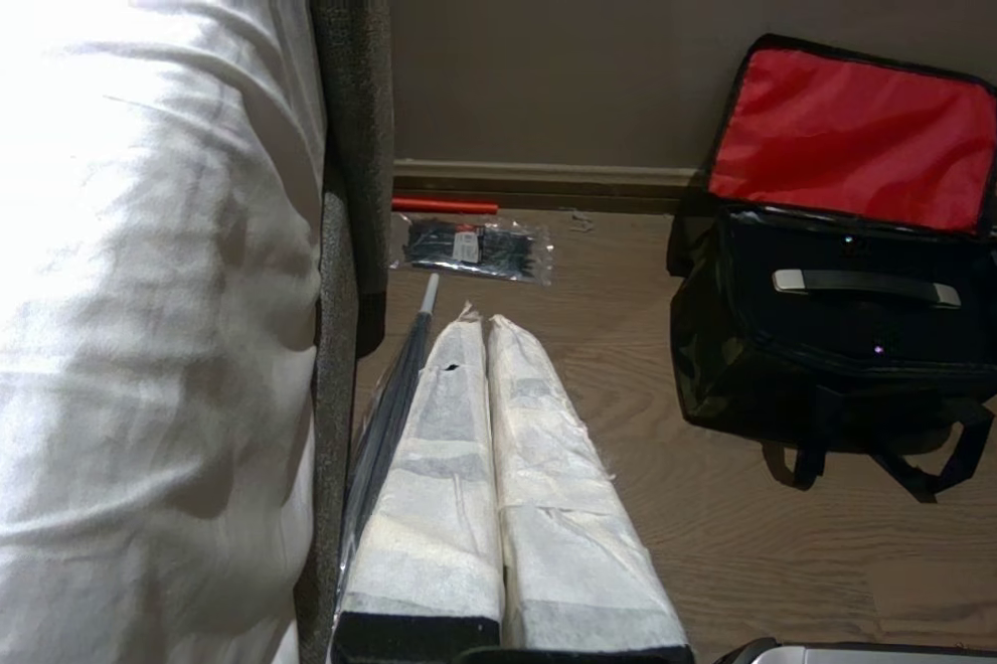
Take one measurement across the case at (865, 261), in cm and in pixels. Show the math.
Physical size ≈ 47.5 cm
Edge pixels: (822, 472), (907, 63)
Size in pixels = √((907 − 822)² + (472 − 63)²) = 418 px
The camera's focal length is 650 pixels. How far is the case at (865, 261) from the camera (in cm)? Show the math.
Depth = focal length × physical size / size in pixels = 650 × 47.5 / 418 = 73.9 cm
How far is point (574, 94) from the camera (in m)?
0.800
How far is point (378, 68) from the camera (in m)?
0.498
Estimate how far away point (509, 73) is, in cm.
77.7
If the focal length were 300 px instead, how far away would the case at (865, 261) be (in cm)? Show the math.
Depth = focal length × physical size / size in pixels = 300 × 47.5 / 418 = 34.1 cm
